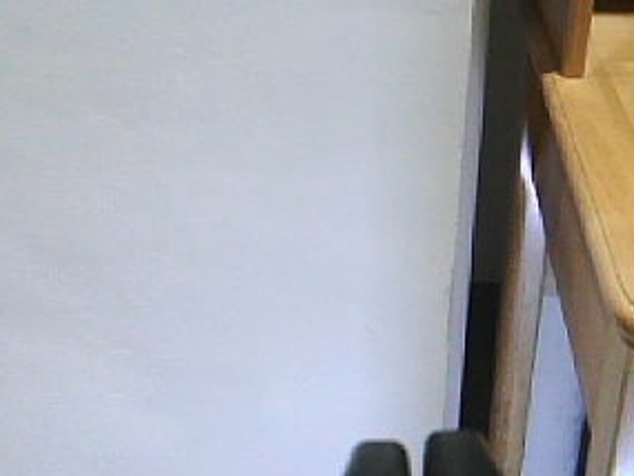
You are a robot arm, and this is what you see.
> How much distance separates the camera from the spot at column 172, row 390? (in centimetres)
89.7 cm, roughly.
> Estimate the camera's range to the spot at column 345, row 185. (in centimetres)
Roughly 79.7 cm from the viewpoint.
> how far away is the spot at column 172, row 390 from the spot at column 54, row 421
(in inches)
Roughly 4.0 in.
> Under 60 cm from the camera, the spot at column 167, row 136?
no
